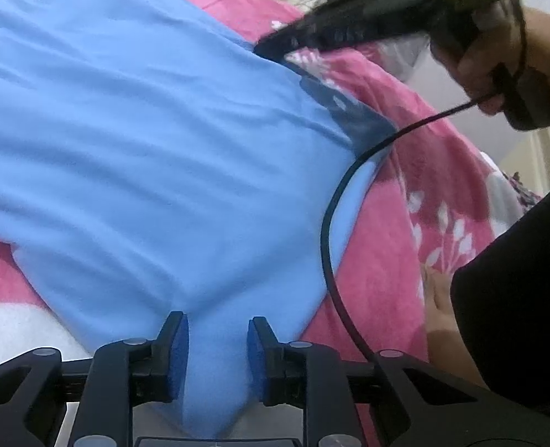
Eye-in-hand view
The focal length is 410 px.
The real-world distance between the spot at pixel [356, 264] and the spot at pixel [136, 53] is approximately 7 inches.
In camera coordinates, the spot at pixel [433, 271] has a depth of 11 inches.
From the viewpoint of this photo, the spot at pixel [290, 60] is 11 inches away.
Between the spot at pixel [290, 60] and the spot at pixel [433, 271], the distance is 7 inches.
Looking at the spot at pixel [256, 258] and the spot at pixel [356, 264], the camera sits closer to the spot at pixel [256, 258].
The distance of the spot at pixel [267, 380] from the spot at pixel [76, 112] is about 6 inches.
